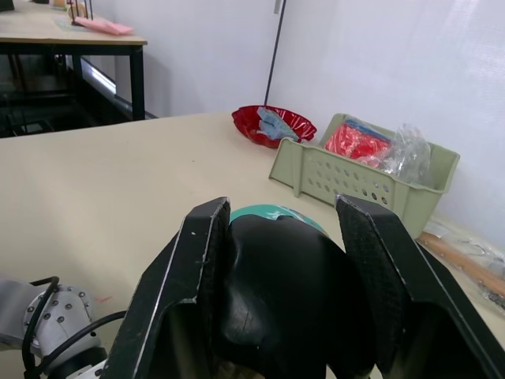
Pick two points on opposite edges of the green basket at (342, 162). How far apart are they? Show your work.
Real span ≈ 28.8 cm
Opposite edges: (282, 141), (440, 196)
Span in pixels = √((440 - 282)² + (196 - 141)²) = 167 px
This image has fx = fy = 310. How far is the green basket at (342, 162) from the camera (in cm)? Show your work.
Depth = focal length × real span / span in pixels = 310 × 28.8 / 167 = 53.5 cm
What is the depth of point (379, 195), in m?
0.523
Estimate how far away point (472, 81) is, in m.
0.632
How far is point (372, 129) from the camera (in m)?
0.693
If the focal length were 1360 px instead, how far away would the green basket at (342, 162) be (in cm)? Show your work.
Depth = focal length × real span / span in pixels = 1360 × 28.8 / 167 = 234.5 cm
